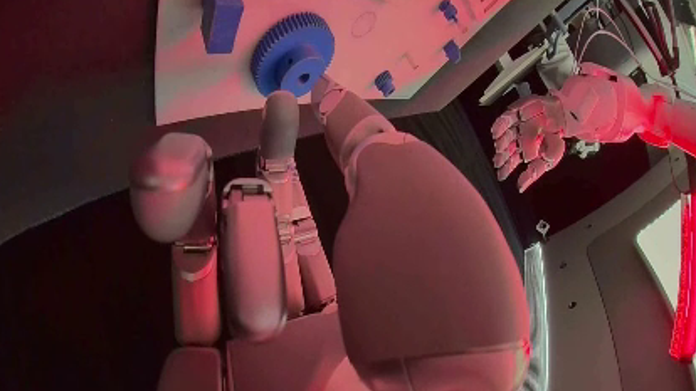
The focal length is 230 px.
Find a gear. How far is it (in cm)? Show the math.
Location: (293, 54)
Edges: (259, 90), (325, 23)
Apparent size = √((325 - 259)² + (90 - 23)²) = 94 px
Physical size ≈ 5.8 cm
Depth = focal length × physical size / apparent size = 230 × 5.8 / 94 = 14.2 cm
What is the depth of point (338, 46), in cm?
18.3
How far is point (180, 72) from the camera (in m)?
0.113
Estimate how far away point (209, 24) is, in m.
0.078
